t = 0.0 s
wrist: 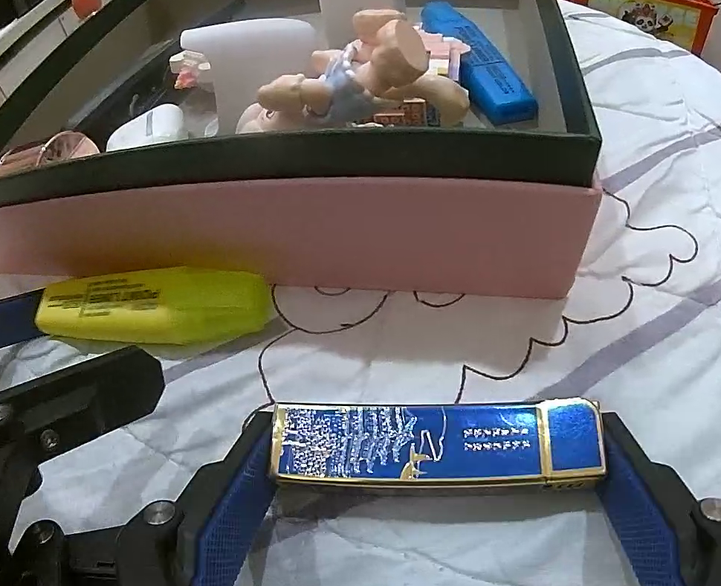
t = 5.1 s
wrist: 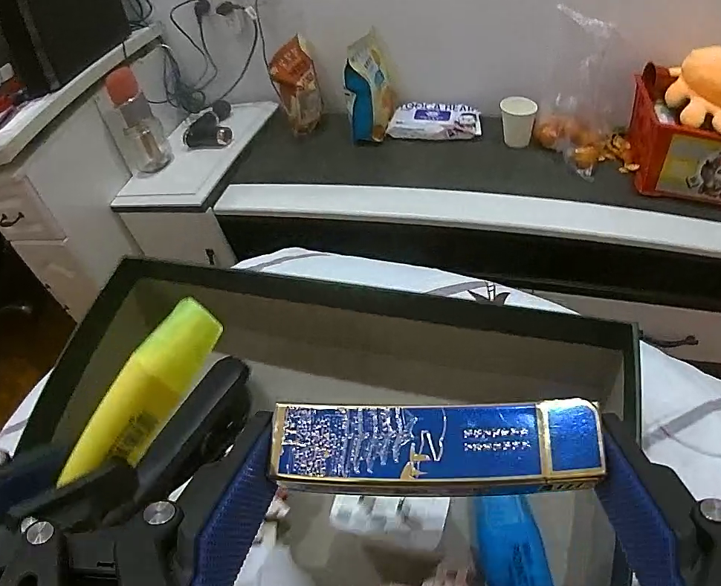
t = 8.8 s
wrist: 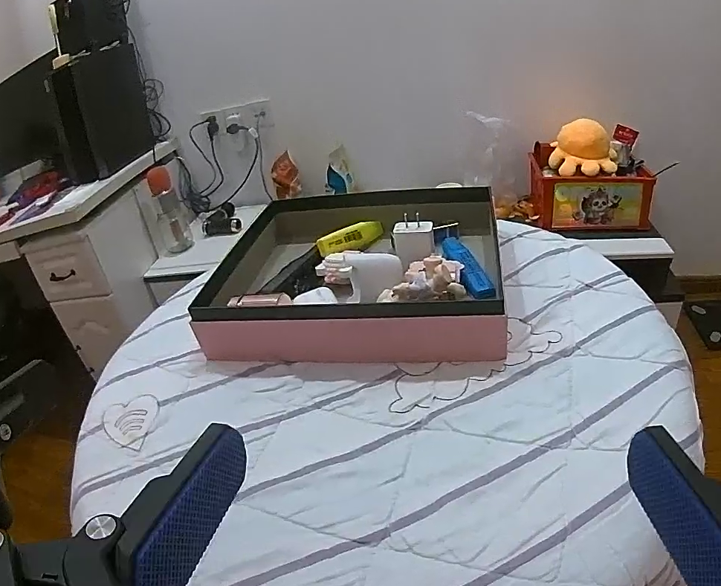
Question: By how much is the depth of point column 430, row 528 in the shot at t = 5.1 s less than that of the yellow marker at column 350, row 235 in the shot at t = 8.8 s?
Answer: 39.0 cm

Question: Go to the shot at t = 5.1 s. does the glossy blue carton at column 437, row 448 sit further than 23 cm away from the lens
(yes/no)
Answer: no

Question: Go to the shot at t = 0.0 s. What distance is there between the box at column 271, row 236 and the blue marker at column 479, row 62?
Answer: 12.6 cm

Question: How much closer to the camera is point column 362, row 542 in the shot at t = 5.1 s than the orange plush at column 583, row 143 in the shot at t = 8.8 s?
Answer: 85.6 cm

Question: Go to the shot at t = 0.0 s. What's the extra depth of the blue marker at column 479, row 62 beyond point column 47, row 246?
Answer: 2.5 cm

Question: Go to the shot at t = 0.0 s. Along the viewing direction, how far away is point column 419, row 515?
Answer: 10.3 cm

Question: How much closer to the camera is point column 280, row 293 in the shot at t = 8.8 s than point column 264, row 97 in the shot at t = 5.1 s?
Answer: 67.3 cm

